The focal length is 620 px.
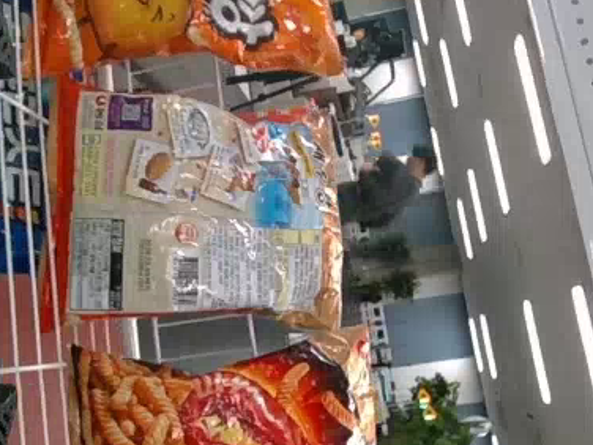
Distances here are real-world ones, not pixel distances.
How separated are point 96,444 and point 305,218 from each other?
202 mm

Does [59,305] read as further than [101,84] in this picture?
No

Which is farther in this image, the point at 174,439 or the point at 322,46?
the point at 322,46

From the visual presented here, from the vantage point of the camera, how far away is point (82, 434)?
37.4cm

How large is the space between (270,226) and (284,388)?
0.360 ft

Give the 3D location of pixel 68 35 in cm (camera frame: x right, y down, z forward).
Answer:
(-16.1, -13.2, 43.1)

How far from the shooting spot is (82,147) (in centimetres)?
39.8

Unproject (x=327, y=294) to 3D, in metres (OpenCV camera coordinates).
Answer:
(0.022, 0.052, 0.455)

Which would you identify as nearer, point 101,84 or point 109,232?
point 109,232

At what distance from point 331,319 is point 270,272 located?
66mm

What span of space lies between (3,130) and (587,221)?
0.428m

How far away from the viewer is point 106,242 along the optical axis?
1.276 ft

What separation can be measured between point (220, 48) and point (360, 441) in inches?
11.64

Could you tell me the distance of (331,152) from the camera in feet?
1.598

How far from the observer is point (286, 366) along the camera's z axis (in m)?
0.406

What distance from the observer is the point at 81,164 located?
39.6 cm

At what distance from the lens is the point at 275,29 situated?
1.522ft

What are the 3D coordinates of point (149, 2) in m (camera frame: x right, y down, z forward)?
(-0.105, -0.157, 0.439)

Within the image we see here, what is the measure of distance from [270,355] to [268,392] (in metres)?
0.026

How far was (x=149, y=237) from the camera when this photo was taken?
0.395 meters

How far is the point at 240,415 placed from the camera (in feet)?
1.261
